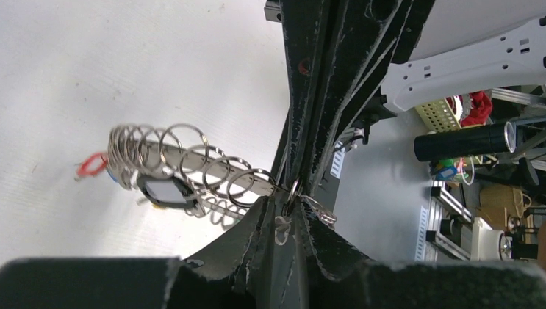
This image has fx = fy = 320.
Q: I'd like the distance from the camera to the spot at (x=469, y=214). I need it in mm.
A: 983 millimeters
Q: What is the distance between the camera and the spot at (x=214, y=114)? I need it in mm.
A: 448 millimeters
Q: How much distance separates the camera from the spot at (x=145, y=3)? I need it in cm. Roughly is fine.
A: 41 centimeters
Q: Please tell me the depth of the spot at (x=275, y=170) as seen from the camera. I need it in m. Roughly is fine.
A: 0.51 meters
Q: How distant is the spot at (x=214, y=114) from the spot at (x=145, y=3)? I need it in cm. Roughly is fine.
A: 16 centimeters
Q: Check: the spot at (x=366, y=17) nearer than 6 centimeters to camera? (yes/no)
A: no
